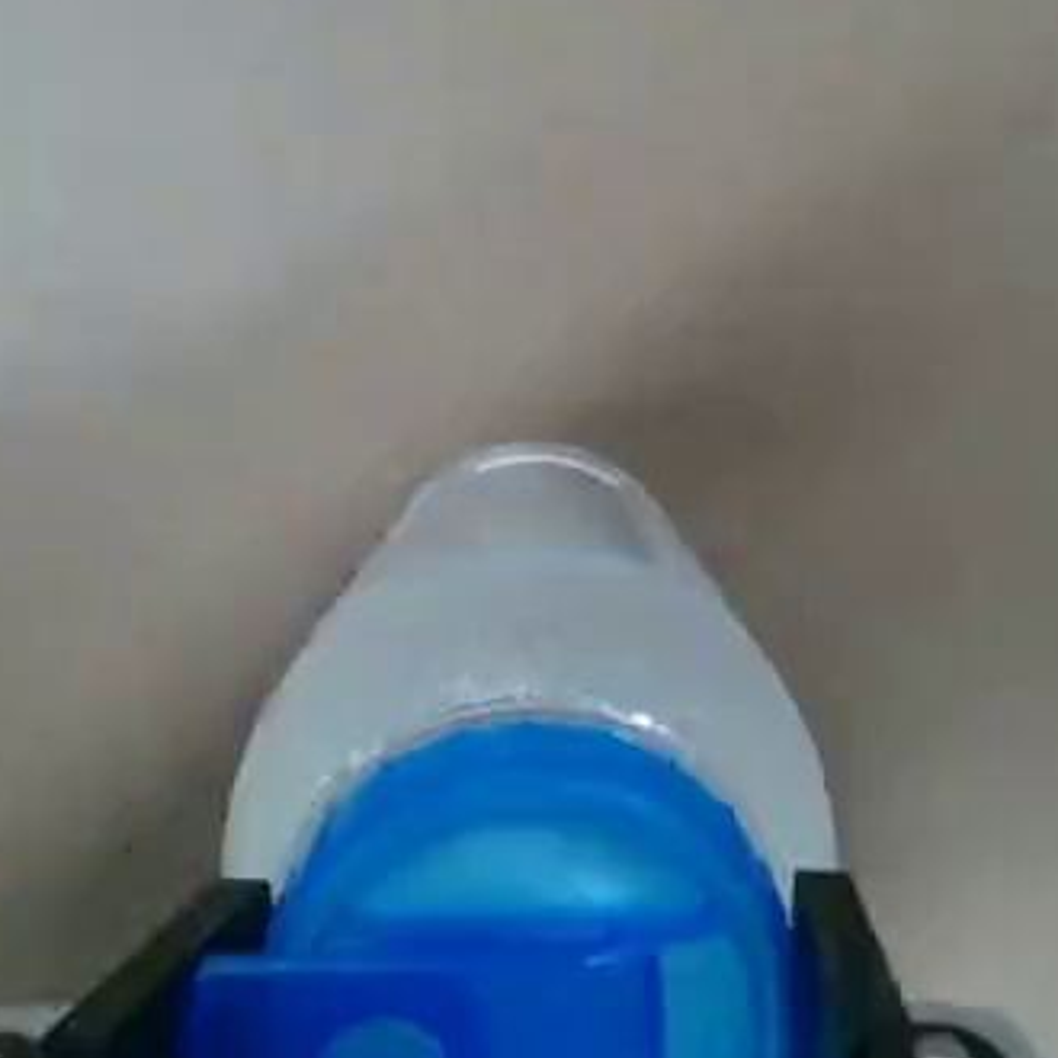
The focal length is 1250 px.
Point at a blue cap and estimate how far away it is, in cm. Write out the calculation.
Position in the image: (504, 1040)
Endpoints: (193, 989), (787, 989)
Size in the image = 787 − 193 = 594 px
Real size ≈ 6.2 cm
Distance = focal length × real size ÷ size in the image = 1250 × 6.2 ÷ 594 = 13.0 cm
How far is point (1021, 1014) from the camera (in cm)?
49.8
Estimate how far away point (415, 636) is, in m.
0.178
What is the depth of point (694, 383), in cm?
42.2
